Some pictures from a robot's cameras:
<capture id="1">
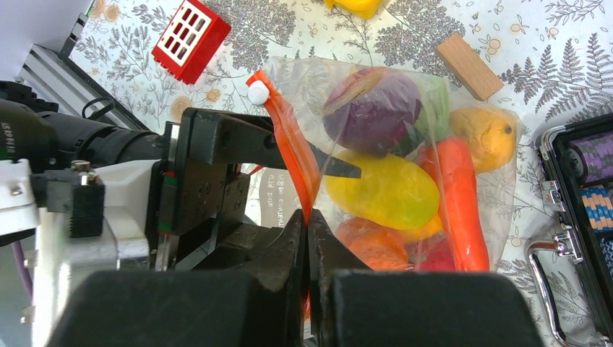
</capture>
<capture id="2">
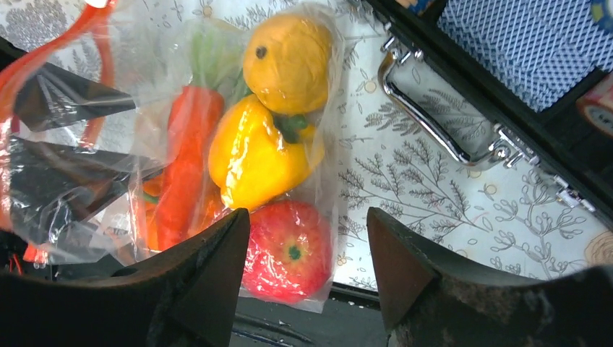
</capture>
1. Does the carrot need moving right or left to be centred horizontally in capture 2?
right
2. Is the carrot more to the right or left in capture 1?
right
